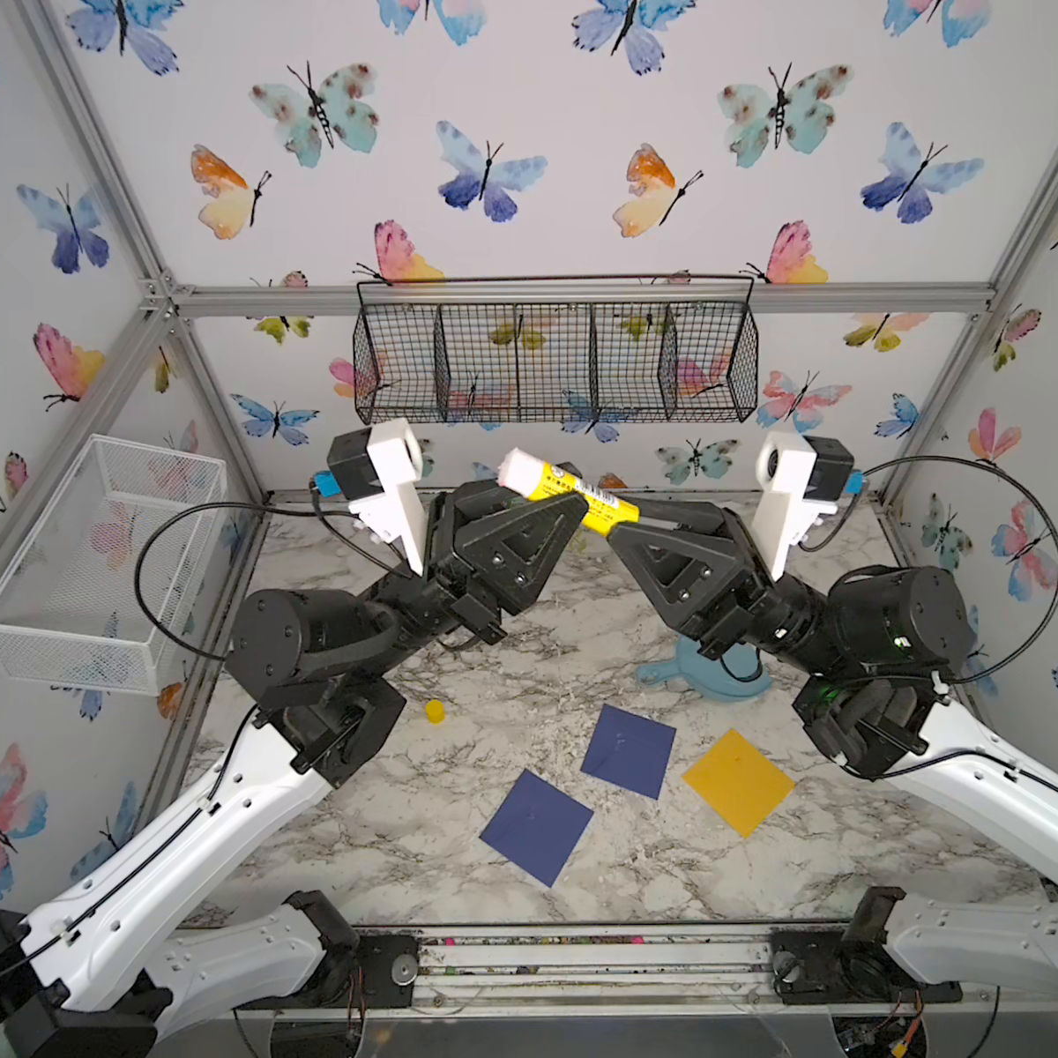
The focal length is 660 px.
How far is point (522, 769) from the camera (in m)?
0.908
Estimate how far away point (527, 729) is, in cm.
94.6
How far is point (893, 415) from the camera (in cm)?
113.7
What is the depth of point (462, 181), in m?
0.857
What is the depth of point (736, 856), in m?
0.841
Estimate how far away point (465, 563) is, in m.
0.397
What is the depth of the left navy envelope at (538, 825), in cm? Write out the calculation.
Edges: (514, 861), (562, 789)
Physical size ≈ 10.8 cm
Apparent size = √((562 - 514)² + (861 - 789)²) = 87 px
Distance = focal length × physical size / apparent size = 660 × 10.8 / 87 = 81.9 cm
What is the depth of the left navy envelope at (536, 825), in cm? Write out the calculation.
Edges: (500, 801), (571, 849)
Physical size ≈ 11.0 cm
Apparent size = √((571 - 500)² + (849 - 801)²) = 86 px
Distance = focal length × physical size / apparent size = 660 × 11.0 / 86 = 84.4 cm
